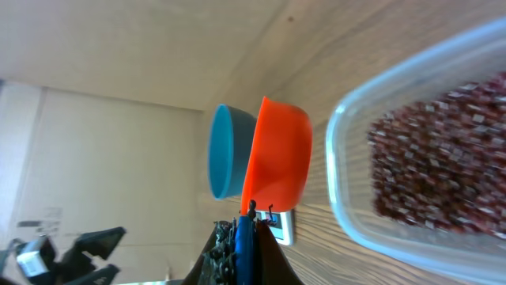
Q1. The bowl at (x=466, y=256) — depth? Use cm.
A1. 13

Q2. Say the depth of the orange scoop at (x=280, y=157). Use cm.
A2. 12

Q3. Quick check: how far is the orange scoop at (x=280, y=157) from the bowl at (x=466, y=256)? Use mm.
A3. 107

